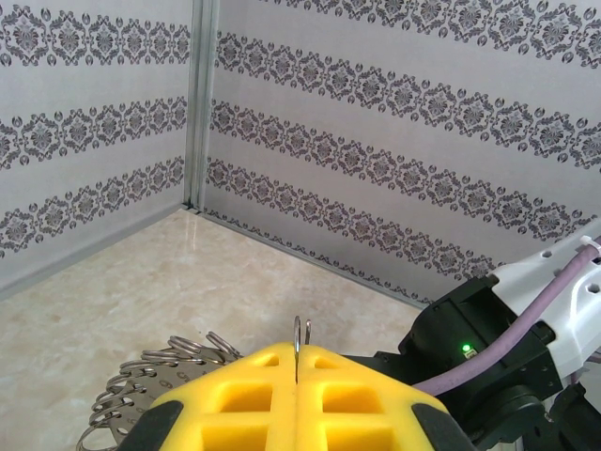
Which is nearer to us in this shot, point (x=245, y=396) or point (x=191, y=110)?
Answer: point (x=245, y=396)
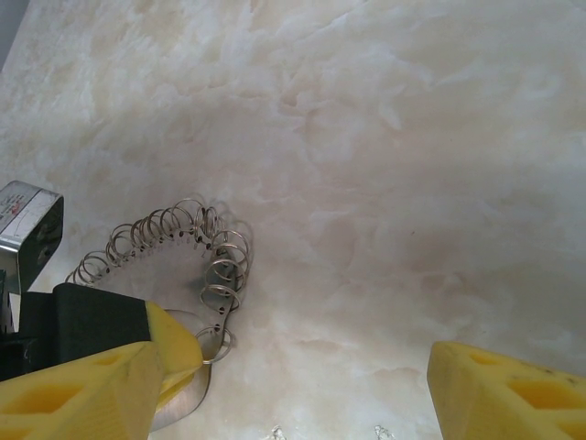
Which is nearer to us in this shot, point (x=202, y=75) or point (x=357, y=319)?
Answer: point (x=357, y=319)
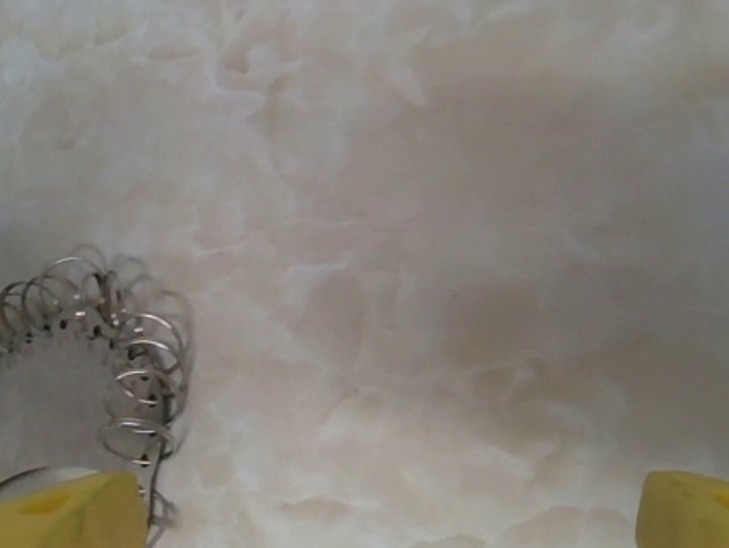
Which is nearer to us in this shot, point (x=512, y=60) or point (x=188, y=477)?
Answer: point (x=512, y=60)
